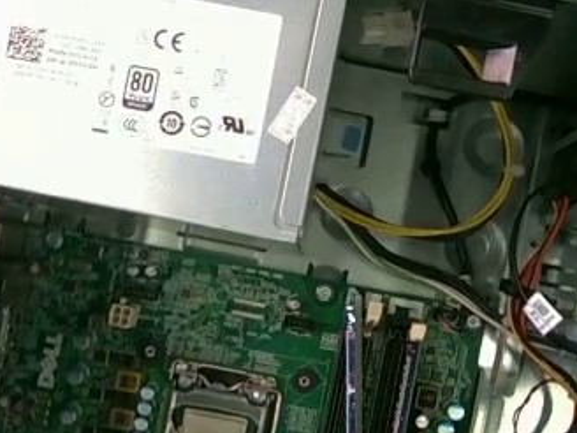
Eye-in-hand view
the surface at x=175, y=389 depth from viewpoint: 13 inches
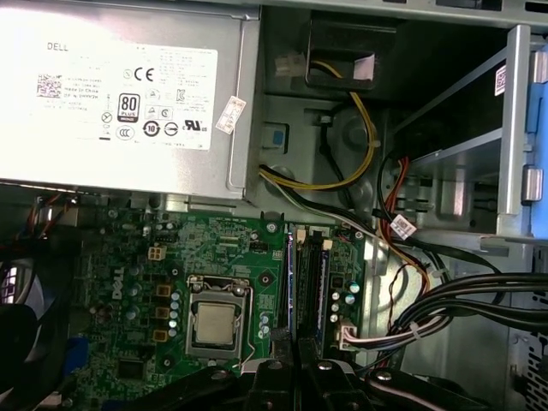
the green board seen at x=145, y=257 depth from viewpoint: 11 inches
